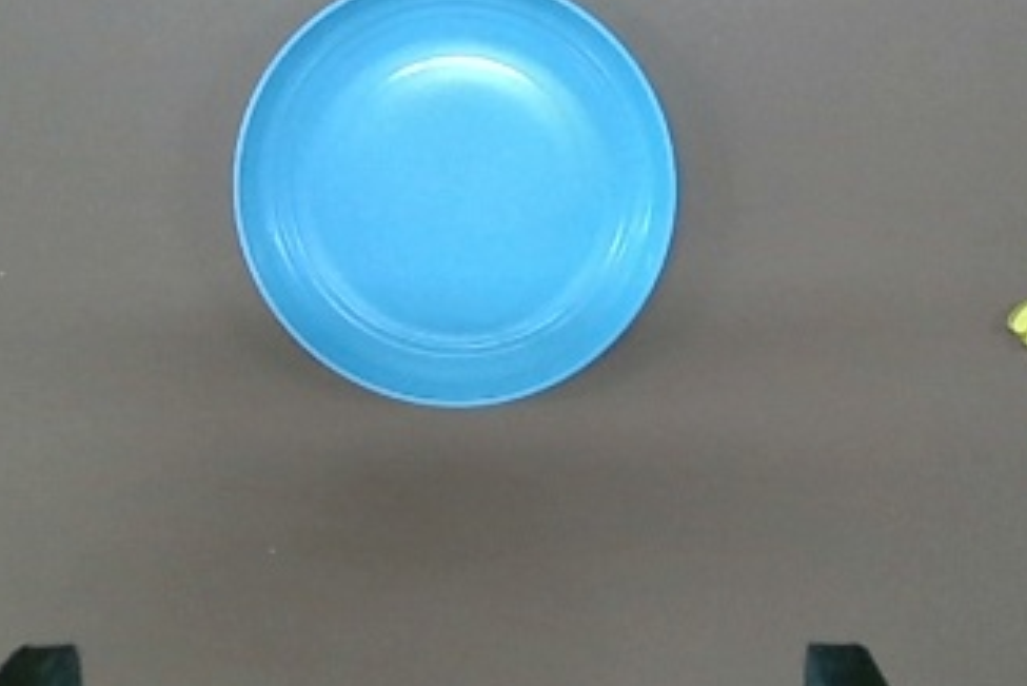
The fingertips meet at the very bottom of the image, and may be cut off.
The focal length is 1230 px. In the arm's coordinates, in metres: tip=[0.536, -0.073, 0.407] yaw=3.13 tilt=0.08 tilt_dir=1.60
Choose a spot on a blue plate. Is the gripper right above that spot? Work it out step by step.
Blue plate: pixel (459, 188)
Going straight down, the gripper lands at: (499, 201)
Offset right in the image ≈ -0.019 m
Offset up in the image ≈ 0.006 m
Image right, in the arm's axes = (cos(yaw), sin(yaw)) = (cos(3.13), sin(3.13)) = (-1.000, 0.012)
Image up, in the arm's axes = (-sin(yaw), cos(yaw)) = (-0.012, -1.000)
Move = offset right × image right + offset up × image up = -0.019 × (-1.000, 0.012) + 0.006 × (-0.012, -1.000) = (0.019, -0.006) m
Target = tip + move = (0.536, -0.073) + (0.019, -0.006) = (0.555, -0.079) m
Length of the move = √(0.019² + (-0.006)²) = 0.01992 m
Lined up (within 0.02 m)? 0.01992 < 0.02, so yes
